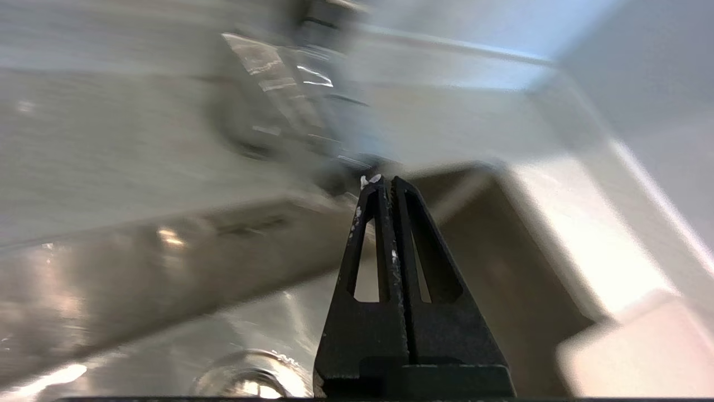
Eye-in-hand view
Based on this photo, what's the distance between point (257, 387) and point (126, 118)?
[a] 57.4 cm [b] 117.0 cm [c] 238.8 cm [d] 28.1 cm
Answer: [d]
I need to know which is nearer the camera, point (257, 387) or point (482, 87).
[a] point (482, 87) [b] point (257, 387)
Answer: [b]
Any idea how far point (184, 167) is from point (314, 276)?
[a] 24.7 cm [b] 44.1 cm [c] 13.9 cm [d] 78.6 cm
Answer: [a]
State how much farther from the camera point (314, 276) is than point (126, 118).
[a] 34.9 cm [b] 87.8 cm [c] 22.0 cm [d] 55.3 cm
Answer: [c]
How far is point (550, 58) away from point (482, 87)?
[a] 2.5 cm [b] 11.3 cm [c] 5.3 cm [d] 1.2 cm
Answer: [b]
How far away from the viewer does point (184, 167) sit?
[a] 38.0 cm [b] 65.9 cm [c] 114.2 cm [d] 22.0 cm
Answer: [d]
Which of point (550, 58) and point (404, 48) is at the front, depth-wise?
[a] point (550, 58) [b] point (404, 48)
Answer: [b]
